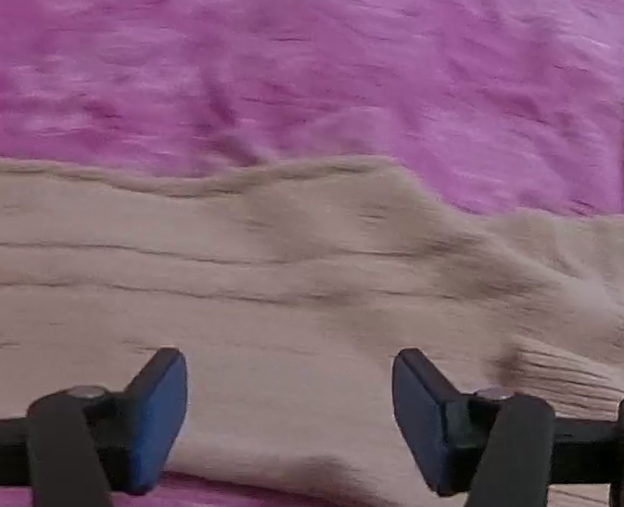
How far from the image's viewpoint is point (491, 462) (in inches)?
3.31

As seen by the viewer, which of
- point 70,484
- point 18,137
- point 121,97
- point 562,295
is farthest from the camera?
point 121,97

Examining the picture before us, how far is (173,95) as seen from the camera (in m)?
0.343

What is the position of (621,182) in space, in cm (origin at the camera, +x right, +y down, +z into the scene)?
(17.4, -3.7, 35.7)

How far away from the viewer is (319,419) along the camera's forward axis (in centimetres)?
21.1

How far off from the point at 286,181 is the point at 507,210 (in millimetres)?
114

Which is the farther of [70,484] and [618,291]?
[618,291]

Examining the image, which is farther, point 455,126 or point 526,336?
point 455,126

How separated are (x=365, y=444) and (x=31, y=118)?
0.729ft

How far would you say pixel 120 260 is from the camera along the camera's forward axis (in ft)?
0.812

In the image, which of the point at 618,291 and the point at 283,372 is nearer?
the point at 283,372

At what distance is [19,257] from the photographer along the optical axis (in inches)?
9.47

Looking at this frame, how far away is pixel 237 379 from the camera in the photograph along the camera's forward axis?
0.219m

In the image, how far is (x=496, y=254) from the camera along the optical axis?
0.855ft

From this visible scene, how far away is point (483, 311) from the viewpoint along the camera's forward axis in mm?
255

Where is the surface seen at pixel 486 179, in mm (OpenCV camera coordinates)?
(89, -37, 341)

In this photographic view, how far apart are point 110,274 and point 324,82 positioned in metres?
0.165

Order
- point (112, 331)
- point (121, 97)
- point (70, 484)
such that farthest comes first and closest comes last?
point (121, 97), point (112, 331), point (70, 484)

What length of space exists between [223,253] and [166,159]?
0.070 metres

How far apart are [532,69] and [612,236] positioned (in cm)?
15.3

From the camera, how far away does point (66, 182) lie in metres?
0.276

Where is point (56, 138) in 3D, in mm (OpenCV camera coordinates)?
(-119, -52, 301)

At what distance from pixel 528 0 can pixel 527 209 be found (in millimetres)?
243
